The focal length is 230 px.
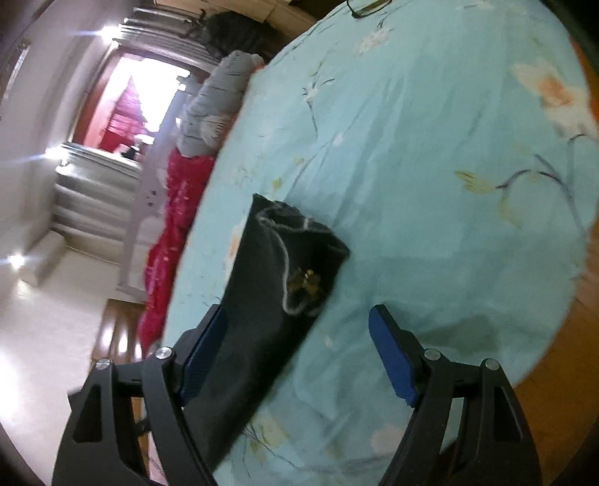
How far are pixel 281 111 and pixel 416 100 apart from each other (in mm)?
258

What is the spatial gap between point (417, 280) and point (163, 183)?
1.883m

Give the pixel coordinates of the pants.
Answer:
[277, 284]

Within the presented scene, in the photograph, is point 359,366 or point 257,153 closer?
point 359,366

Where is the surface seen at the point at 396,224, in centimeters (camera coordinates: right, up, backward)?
(5.2, 1.2, -11.1)

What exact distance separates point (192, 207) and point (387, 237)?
3.195 ft

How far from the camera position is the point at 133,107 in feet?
6.783

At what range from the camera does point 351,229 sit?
0.441 feet

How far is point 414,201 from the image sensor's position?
0.346 ft

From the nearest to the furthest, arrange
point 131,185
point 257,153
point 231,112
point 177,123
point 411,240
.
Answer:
point 411,240 → point 257,153 → point 231,112 → point 177,123 → point 131,185

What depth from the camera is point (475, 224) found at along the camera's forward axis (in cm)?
8.0

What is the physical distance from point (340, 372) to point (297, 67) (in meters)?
0.429

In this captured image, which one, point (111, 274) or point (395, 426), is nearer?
point (395, 426)

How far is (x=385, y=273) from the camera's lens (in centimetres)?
11.1

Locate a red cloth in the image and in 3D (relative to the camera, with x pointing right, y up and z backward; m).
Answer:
(176, 232), at (-0.564, 0.071, -0.979)

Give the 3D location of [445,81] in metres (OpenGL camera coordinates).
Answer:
(0.087, 0.097, -0.086)

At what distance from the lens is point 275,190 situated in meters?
0.243

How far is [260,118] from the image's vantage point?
45.0 centimetres

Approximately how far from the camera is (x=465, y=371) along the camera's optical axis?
5.9cm
